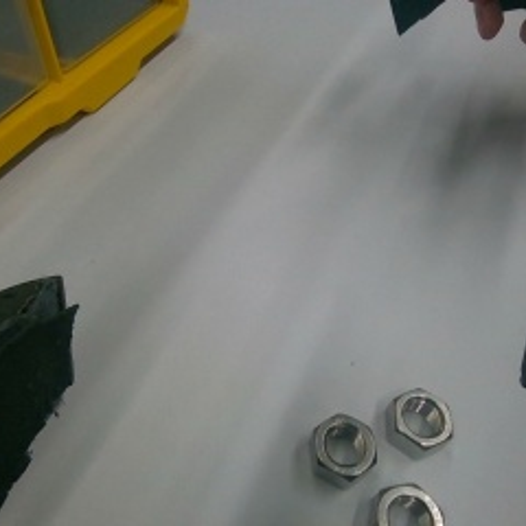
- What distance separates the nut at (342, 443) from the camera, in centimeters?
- roughly 17.2 centimeters
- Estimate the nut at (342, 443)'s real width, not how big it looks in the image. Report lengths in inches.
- roughly 0.9 inches
